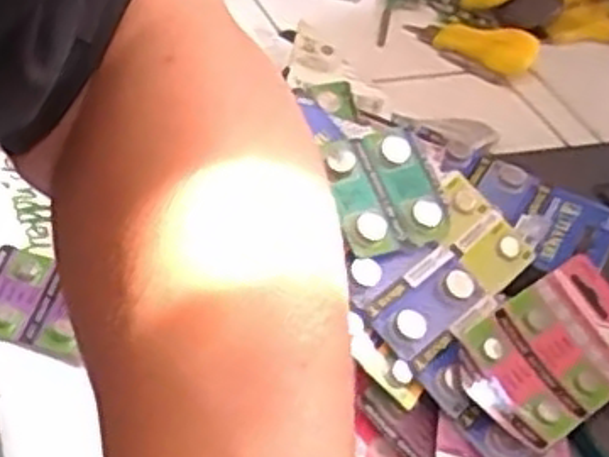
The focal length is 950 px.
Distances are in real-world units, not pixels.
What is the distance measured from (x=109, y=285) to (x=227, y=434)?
0.05 metres

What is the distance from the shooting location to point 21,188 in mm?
440

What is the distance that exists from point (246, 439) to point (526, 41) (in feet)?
1.49

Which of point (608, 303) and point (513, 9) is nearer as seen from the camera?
point (608, 303)

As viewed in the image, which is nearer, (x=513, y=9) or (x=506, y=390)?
(x=506, y=390)

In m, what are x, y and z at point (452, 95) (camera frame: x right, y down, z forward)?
(0.084, -0.078, 0.577)

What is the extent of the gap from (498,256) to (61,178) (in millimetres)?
215

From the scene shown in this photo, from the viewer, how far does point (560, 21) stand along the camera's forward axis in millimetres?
621

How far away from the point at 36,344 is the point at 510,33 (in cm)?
36.1

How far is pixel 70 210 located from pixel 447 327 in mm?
179

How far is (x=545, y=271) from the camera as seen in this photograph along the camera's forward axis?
41.4 centimetres

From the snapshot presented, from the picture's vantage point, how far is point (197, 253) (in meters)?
0.22

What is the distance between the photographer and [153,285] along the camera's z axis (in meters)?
0.22

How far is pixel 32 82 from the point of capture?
0.696 ft

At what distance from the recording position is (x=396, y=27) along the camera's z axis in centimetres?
62.3

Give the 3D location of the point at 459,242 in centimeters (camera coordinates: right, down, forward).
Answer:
(6.1, 0.5, 40.8)

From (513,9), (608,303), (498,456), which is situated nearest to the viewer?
(498,456)

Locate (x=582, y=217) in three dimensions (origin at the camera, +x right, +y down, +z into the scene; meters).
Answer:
(0.120, -0.005, 0.449)

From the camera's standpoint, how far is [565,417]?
0.37m

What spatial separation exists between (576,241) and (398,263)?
9.1cm

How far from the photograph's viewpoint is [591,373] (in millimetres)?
393

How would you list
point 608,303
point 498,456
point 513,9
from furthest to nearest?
point 513,9
point 608,303
point 498,456
